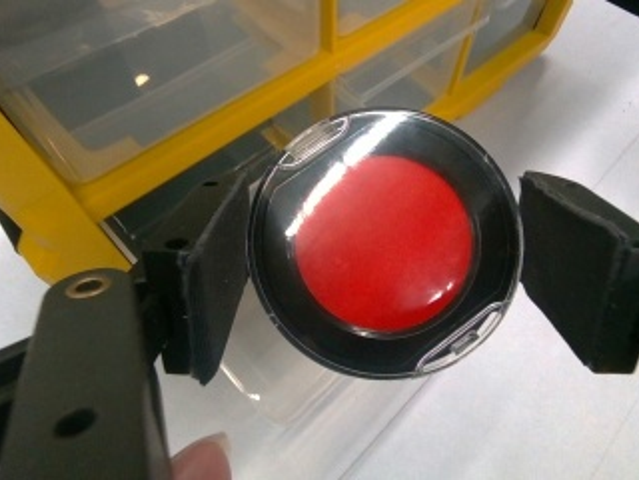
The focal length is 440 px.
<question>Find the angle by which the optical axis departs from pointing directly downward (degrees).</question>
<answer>30°</answer>
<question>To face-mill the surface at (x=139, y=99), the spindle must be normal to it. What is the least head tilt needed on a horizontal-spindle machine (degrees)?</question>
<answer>3°</answer>
